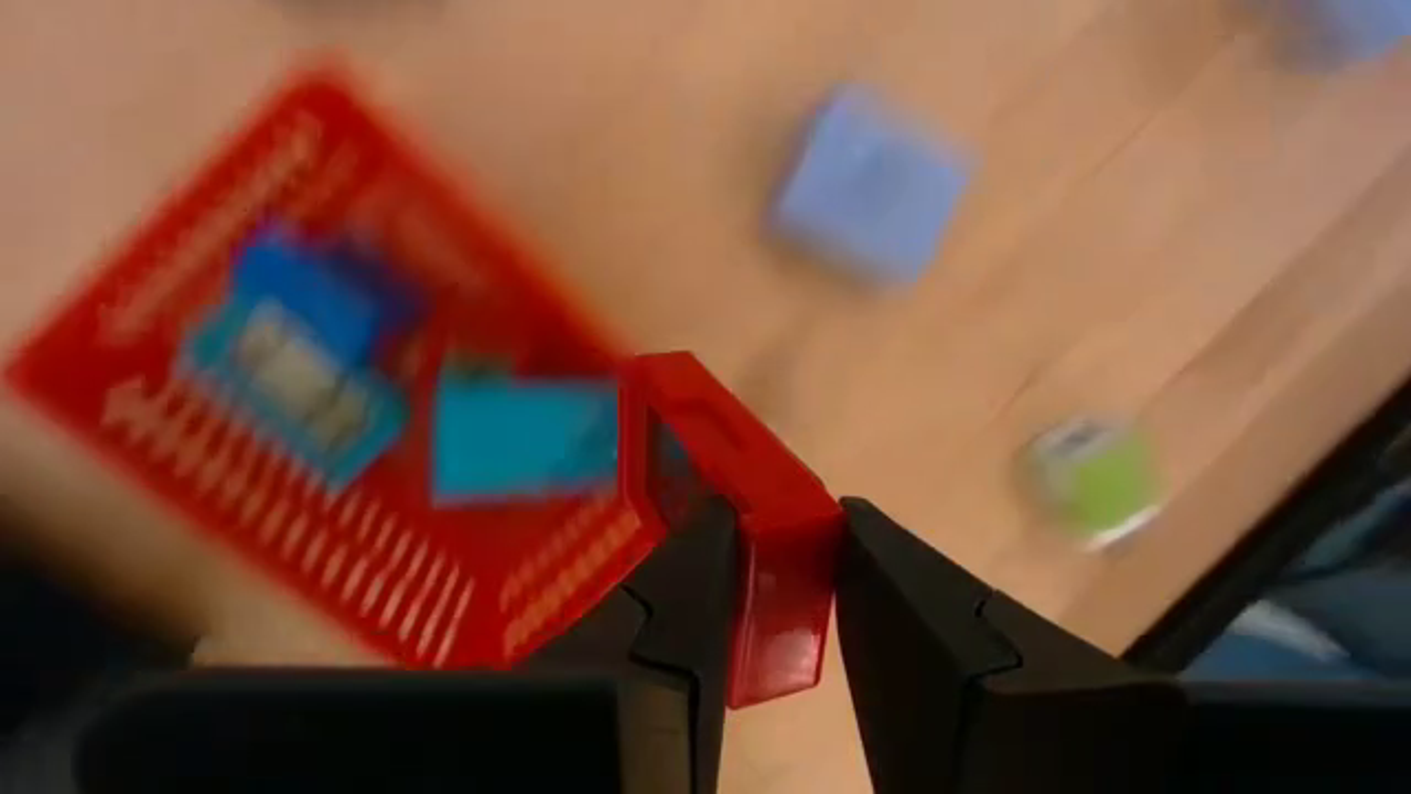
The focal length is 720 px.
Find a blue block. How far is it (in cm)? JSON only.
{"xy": [874, 186], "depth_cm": 23.1}
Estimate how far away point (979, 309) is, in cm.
28.0
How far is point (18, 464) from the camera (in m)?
0.223
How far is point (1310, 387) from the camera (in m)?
0.324
